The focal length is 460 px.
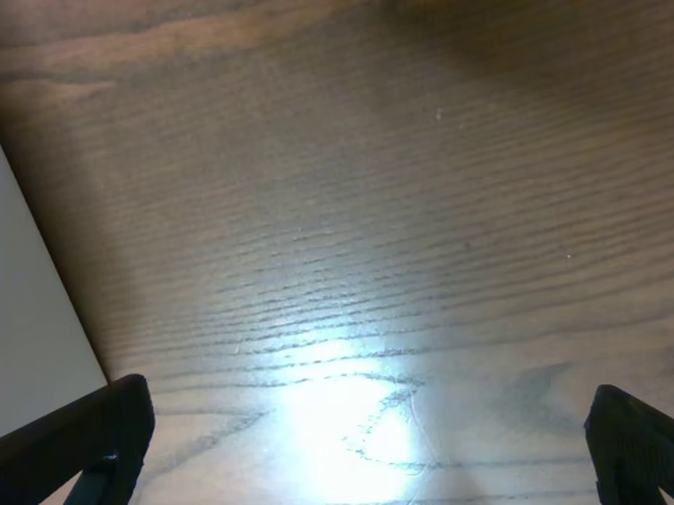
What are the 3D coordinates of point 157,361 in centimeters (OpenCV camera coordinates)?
(-9.6, 5.9, 25.3)

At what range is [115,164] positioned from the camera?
0.761 ft

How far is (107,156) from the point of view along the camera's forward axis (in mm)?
231

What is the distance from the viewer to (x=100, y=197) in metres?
0.237

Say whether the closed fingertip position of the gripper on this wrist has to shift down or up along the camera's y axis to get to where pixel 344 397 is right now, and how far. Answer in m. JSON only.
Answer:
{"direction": "down", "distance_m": 0.042}

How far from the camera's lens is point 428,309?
224 millimetres

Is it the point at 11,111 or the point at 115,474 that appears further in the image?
the point at 11,111

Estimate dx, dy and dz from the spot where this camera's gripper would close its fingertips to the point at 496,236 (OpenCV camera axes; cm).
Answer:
(7.0, -4.2, 11.7)

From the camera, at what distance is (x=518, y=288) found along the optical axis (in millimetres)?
215

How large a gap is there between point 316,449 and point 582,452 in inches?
5.52

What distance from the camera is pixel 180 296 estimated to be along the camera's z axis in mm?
242

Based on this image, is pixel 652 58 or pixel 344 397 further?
pixel 344 397

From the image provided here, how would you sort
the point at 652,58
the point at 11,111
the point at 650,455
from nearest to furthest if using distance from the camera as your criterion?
1. the point at 650,455
2. the point at 652,58
3. the point at 11,111

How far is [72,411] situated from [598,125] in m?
0.215

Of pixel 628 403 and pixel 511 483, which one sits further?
pixel 511 483

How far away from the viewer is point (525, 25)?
0.625 ft

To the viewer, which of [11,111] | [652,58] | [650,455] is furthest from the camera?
[11,111]

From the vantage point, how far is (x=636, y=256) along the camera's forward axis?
0.203 metres

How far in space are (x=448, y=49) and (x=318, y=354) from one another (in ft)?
0.523

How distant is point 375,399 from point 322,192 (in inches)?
4.36

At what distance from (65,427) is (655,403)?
25.2 centimetres

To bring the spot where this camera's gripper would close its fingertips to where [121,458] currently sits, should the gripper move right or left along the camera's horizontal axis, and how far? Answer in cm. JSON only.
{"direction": "left", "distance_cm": 4.7}

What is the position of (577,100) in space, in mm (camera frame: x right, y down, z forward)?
(107, -67, 193)

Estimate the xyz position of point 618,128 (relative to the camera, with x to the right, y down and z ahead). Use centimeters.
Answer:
(12.5, -5.5, 19.3)

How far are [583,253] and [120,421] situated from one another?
19.9 centimetres

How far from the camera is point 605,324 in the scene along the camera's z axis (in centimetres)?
21.2

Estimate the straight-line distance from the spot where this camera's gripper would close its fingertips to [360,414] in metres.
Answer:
0.156
